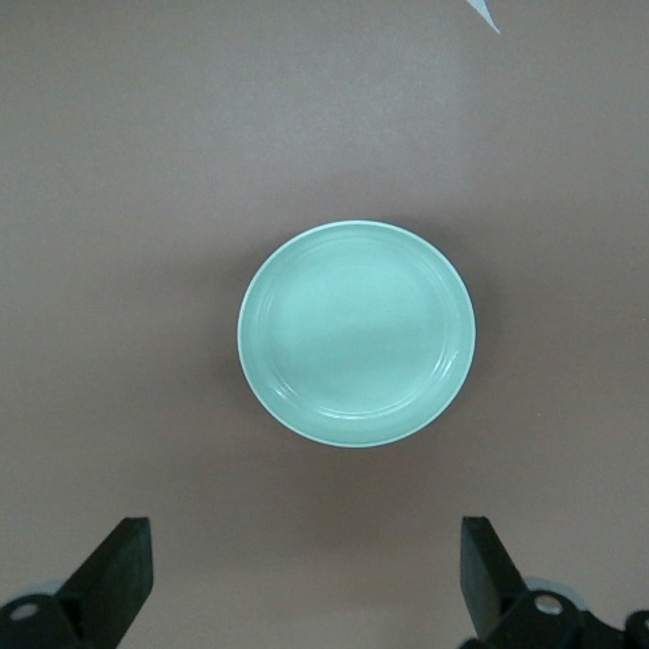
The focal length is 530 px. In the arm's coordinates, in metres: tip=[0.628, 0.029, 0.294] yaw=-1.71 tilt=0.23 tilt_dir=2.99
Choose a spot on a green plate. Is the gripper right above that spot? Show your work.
Green plate: pixel (357, 334)
Where the gripper would land: (328, 294)
Gap right in the image ~ 0.024 m
Gap up in the image ~ -0.036 m
Image right, in the arm's axes = (cos(yaw), sin(yaw)) = (cos(-1.71), sin(-1.71)) = (-0.139, -0.990)
Image up, in the arm's axes = (-sin(yaw), cos(yaw)) = (0.990, -0.139)
Move = gap right * image right + gap up * image up = 0.024 * (-0.139, -0.990) + (-0.036) * (0.990, -0.139) = (-0.039, -0.019) m
Target = tip + move = (0.628, 0.029) + (-0.039, -0.019) = (0.589, 0.010) m
Length of the move = sqrt((-0.039)**2 + (-0.019)**2) = 0.043 m
Lined up (within 0.02 m)? 0.043 >= 0.02, so no
